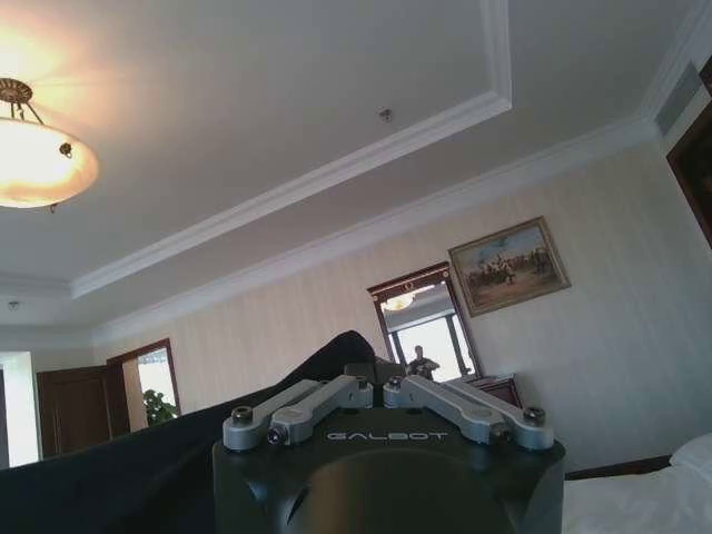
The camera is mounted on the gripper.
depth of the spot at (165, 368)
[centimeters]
479.0 centimeters
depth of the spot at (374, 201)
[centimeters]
359.1 centimeters
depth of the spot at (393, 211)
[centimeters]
389.9 centimeters
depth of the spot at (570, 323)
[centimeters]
331.6 centimeters
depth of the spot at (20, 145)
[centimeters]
152.0 centimeters
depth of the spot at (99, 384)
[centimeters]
465.3 centimeters
